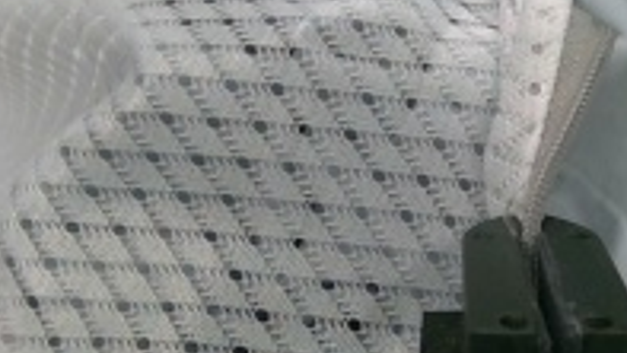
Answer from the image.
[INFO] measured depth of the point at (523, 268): 3.4 inches
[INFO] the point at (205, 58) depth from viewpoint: 5.7 inches
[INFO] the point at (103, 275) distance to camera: 5.2 inches
